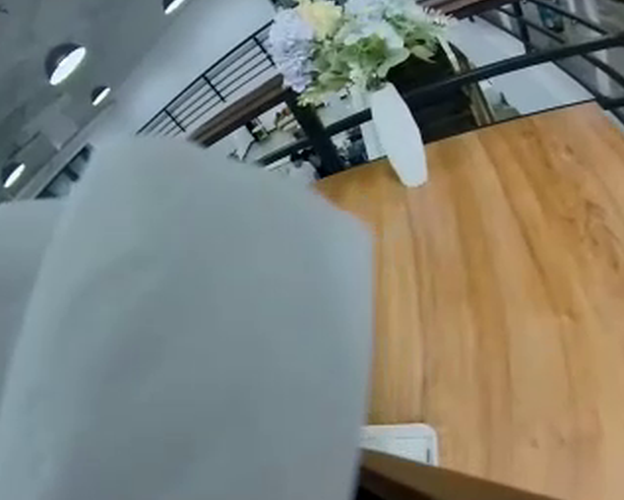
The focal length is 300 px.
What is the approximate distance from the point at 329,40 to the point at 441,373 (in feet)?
1.569

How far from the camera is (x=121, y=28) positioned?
14.705 feet

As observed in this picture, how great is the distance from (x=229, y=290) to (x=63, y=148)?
6.977m

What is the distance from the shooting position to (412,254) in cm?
54.9

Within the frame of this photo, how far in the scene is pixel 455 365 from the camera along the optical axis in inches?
15.44

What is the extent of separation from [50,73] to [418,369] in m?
3.682

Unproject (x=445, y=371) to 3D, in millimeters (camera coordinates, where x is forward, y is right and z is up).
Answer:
(393, 186, -151)

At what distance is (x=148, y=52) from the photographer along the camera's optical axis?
17.941 feet

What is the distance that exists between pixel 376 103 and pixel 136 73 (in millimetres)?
7725

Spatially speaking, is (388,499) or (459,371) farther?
(459,371)

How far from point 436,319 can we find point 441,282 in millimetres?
66

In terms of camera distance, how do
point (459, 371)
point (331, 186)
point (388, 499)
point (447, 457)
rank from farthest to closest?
point (331, 186), point (459, 371), point (447, 457), point (388, 499)

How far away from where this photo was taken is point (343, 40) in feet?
1.358

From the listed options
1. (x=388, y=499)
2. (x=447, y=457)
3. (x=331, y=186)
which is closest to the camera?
(x=388, y=499)

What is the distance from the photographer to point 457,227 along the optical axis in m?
0.546

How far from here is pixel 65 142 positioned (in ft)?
14.686

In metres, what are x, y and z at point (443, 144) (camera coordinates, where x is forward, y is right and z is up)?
(0.713, 0.310, 0.239)

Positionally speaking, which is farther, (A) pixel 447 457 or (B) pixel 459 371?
(B) pixel 459 371

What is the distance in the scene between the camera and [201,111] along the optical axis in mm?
6723

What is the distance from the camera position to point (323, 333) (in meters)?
0.077

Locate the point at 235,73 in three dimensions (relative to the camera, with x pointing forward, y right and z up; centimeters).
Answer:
(612.6, -140.9, 392.9)

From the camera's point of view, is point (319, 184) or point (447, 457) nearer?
point (447, 457)

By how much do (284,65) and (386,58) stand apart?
15.3cm
